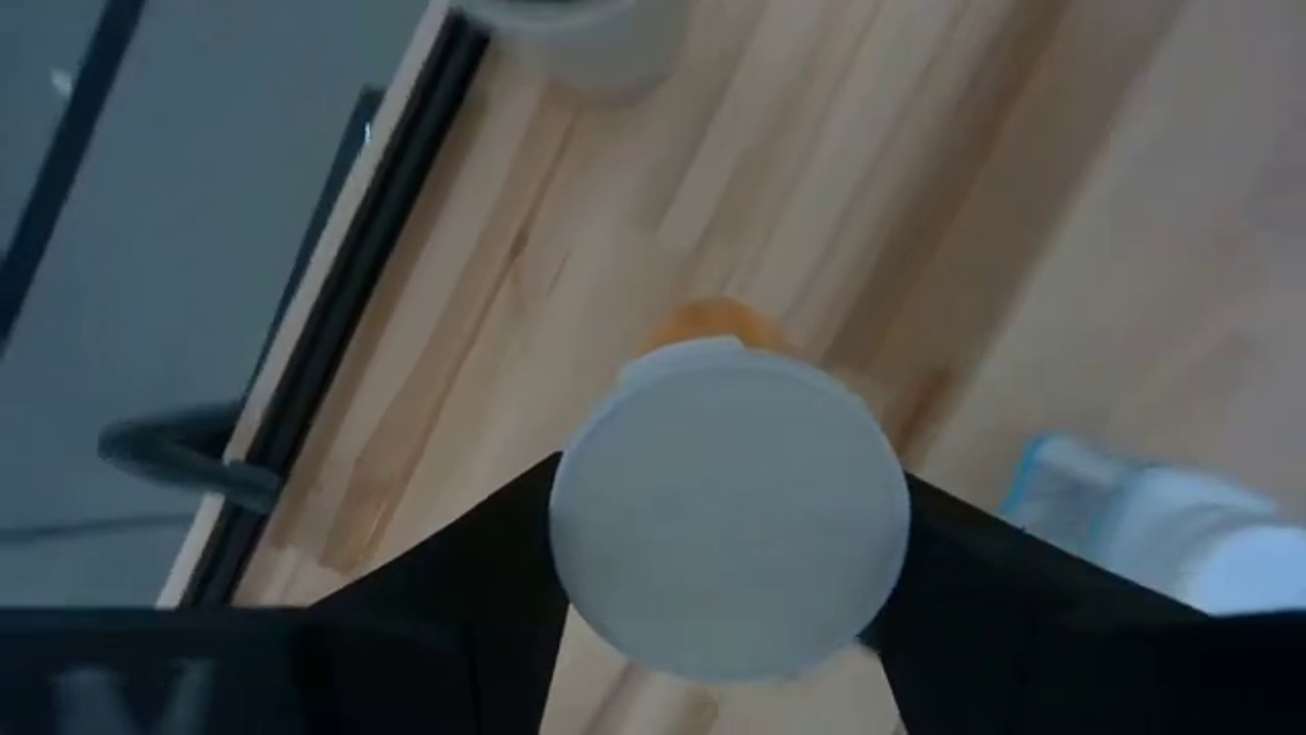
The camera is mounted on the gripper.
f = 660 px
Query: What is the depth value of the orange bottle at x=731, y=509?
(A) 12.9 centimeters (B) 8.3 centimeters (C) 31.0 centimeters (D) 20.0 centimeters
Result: B
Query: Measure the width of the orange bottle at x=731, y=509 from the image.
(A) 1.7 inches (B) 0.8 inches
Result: A
